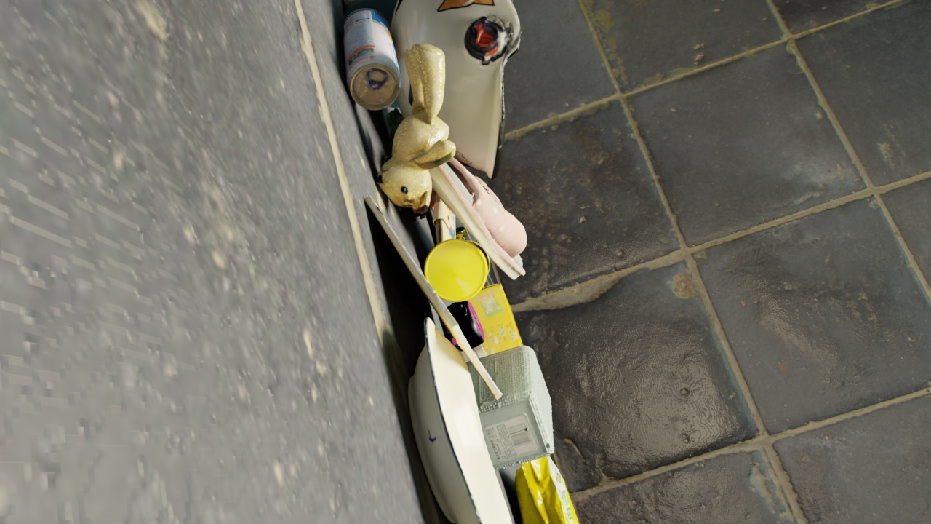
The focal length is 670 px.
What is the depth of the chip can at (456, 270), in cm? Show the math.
Edge pixels: (423, 270), (489, 270)
Actual size across the view ~ 8.4 cm
Size in pixels = 489 - 423 = 66 px
Distance from the camera = focal length * actual size / size in pixels = 670 * 8.4 / 66 = 85.3 cm
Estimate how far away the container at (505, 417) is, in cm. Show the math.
Edge pixels: (499, 352), (529, 460)
Actual size across the view ~ 12.3 cm
Size in pixels = sqrt((529 - 499)**2 + (460 - 352)**2) = 112 px
Distance from the camera = focal length * actual size / size in pixels = 670 * 12.3 / 112 = 73.6 cm
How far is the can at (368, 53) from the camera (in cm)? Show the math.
Edge pixels: (362, 8), (377, 110)
Actual size across the view ~ 10.8 cm
Size in pixels = sqrt((377 - 362)**2 + (110 - 8)**2) = 103 px
Distance from the camera = focal length * actual size / size in pixels = 670 * 10.8 / 103 = 70.3 cm
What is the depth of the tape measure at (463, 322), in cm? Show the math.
Edge pixels: (456, 302), (456, 347)
Actual size across the view ~ 5.3 cm
Size in pixels = 347 - 302 = 45 px
Distance from the camera = focal length * actual size / size in pixels = 670 * 5.3 / 45 = 78.9 cm
